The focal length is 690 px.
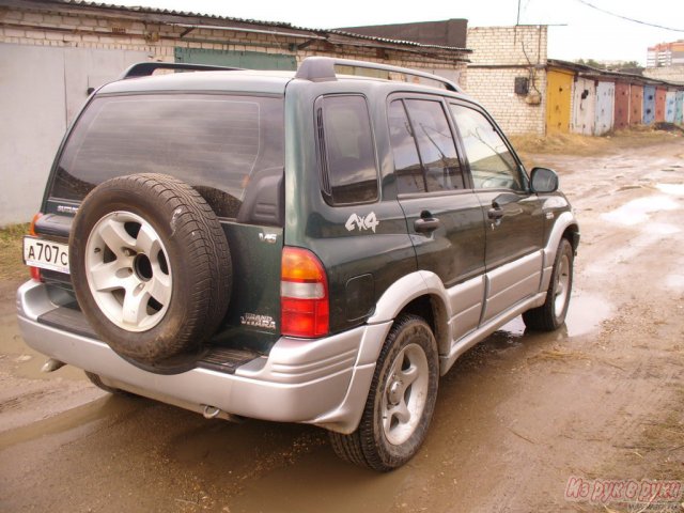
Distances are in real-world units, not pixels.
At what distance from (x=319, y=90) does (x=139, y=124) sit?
918 millimetres

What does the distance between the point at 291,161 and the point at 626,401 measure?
275 centimetres

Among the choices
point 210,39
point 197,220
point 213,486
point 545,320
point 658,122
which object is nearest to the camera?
point 197,220

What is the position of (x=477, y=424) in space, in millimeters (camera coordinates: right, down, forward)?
(771, 960, 3932)

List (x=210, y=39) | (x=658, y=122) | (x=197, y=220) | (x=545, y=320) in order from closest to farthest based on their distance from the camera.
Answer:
1. (x=197, y=220)
2. (x=545, y=320)
3. (x=210, y=39)
4. (x=658, y=122)

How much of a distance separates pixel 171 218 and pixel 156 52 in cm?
931

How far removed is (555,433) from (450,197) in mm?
1439

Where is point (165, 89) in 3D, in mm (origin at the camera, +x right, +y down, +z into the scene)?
(-846, -800, 3295)

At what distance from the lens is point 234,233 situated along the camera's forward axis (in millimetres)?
2881

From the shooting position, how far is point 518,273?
458 cm

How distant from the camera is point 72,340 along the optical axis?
126 inches

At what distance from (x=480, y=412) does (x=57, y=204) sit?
8.63 ft

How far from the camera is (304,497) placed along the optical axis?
10.4ft

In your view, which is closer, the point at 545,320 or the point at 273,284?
the point at 273,284

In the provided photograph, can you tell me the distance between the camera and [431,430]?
3.85m

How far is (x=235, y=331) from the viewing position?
9.55 ft

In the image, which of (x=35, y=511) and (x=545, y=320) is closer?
(x=35, y=511)

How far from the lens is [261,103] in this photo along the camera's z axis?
2.99 metres

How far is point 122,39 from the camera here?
1059 centimetres

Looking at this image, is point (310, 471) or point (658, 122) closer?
point (310, 471)

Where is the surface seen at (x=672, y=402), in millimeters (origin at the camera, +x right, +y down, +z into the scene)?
(2028, 895, 4227)

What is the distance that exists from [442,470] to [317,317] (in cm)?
119

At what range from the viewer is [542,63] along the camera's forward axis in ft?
88.0
